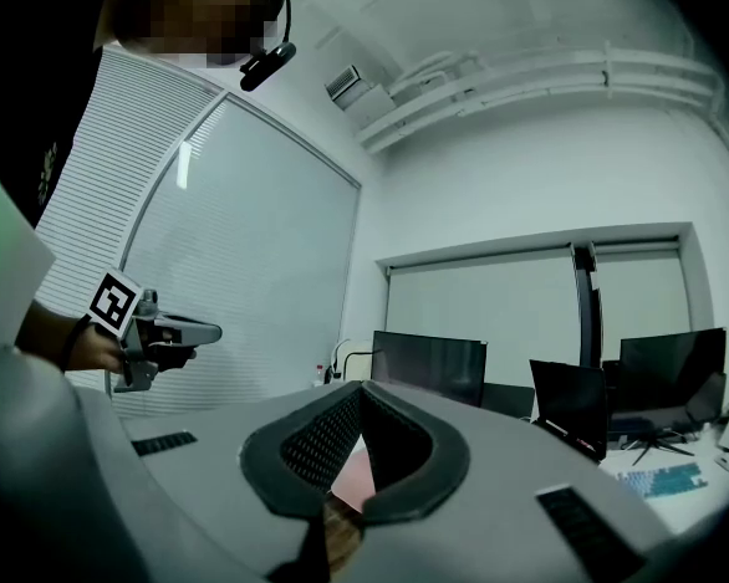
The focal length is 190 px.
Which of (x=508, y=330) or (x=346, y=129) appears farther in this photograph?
(x=346, y=129)

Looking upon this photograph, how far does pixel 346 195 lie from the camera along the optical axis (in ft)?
4.41

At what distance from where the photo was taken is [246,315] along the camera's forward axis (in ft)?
2.62

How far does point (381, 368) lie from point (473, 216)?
109.9 cm

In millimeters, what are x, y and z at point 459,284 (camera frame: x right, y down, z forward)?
(635, -49, 1176)

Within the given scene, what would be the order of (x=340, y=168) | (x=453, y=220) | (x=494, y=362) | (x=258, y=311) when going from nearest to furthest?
(x=258, y=311)
(x=494, y=362)
(x=453, y=220)
(x=340, y=168)

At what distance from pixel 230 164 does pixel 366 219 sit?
3.373ft

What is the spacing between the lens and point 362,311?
1.38m

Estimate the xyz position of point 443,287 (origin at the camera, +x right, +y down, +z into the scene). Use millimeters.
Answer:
(548, -25, 1247)

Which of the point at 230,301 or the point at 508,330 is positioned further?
the point at 508,330

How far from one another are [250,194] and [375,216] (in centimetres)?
101.9

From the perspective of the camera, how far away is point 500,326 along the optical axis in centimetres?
95.0

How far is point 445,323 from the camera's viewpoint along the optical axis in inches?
46.42

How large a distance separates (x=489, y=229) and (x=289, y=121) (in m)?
1.47

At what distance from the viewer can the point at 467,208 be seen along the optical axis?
109.8 centimetres

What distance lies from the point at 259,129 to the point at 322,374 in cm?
154.9

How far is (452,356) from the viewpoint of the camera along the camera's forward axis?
784 mm

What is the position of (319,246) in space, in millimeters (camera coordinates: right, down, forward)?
(-284, -281, 1138)

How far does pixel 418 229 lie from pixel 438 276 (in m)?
0.38

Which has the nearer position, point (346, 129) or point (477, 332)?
point (477, 332)

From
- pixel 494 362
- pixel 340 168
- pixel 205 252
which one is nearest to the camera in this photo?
pixel 205 252

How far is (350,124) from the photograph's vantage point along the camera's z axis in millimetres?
1393

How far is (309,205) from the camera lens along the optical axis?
1.09 metres
